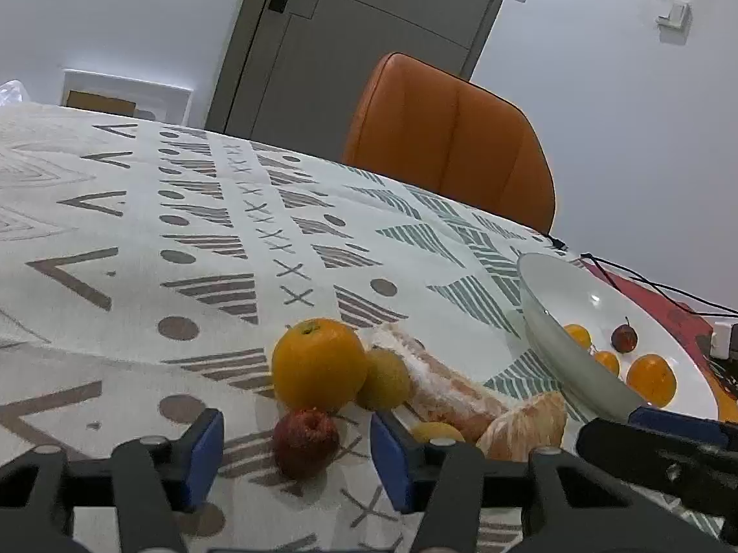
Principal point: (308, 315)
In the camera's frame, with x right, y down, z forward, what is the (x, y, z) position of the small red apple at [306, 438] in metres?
[0.002, 0.045, 0.159]
